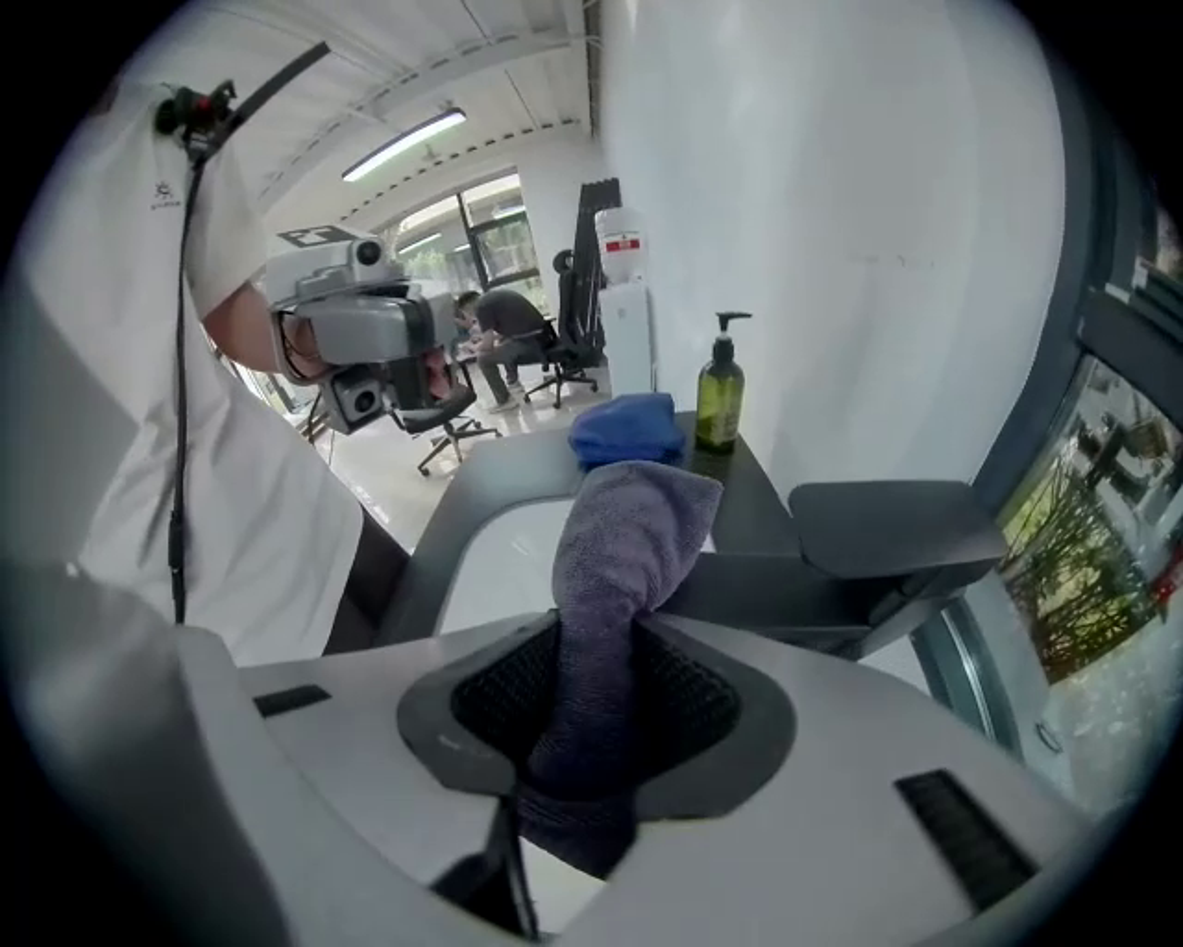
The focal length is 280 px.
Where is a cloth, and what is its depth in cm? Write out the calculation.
Pixel: (634, 426)
Endpoints: (569, 431), (676, 426)
Apparent size = sqrt((676 - 569)^2 + (431 - 426)^2) = 107 px
Physical size: about 15.6 cm
Distance from the camera = focal length * physical size / apparent size = 280 * 15.6 / 107 = 40.8 cm
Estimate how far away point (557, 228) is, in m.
2.558
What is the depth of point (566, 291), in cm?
183.1
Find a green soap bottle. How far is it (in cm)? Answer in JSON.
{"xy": [721, 380], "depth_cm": 31.5}
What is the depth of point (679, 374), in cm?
116.1
